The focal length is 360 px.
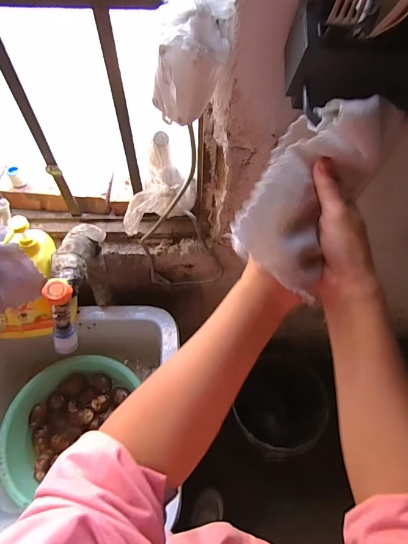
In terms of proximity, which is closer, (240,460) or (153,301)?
(153,301)

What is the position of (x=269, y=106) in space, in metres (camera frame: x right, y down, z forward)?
(0.081, -0.207, 0.440)

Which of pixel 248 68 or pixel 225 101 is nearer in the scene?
pixel 248 68

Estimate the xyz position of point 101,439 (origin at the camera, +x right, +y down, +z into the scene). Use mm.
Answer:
(-83, 137, 302)

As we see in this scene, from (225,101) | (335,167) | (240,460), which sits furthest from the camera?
(240,460)

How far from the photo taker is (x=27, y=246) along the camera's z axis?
2.054 ft

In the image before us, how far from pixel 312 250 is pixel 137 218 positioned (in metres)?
0.40

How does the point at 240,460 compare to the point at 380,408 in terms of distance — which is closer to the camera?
the point at 380,408

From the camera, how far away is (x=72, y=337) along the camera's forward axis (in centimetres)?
67.4

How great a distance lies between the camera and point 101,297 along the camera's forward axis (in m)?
0.85

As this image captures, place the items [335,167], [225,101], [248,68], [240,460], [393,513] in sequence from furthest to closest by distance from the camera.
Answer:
[240,460], [225,101], [248,68], [335,167], [393,513]

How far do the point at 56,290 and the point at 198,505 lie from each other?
1034mm

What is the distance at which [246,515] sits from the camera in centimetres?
138.7

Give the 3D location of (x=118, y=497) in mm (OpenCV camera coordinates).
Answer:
(-61, 163, 269)

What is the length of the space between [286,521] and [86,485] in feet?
4.55

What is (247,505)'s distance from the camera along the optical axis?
1396mm

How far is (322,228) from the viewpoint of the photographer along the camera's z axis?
342 millimetres

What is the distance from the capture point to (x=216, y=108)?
0.47m

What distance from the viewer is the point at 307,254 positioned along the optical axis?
0.34 meters

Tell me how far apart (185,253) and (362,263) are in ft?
1.57

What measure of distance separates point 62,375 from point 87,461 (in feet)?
2.15

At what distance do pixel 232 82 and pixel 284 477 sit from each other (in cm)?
143.7

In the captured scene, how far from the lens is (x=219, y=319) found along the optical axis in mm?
339
